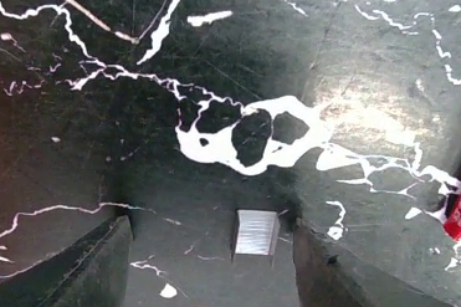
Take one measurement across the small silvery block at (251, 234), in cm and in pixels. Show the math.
True span ≈ 1.4 cm
Endpoints: (234, 232), (277, 237)
Span in the image = √((277 − 234)² + (237 − 232)²) = 43 px
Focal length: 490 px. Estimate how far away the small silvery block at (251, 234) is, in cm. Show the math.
Distance from the camera = focal length × true span / span in the image = 490 × 1.4 / 43 = 16.0 cm
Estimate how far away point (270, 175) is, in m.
0.144
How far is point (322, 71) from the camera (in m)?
0.130
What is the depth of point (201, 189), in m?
0.146
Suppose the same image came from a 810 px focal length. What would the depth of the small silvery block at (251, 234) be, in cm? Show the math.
Distance from the camera = focal length × true span / span in the image = 810 × 1.4 / 43 = 26.4 cm
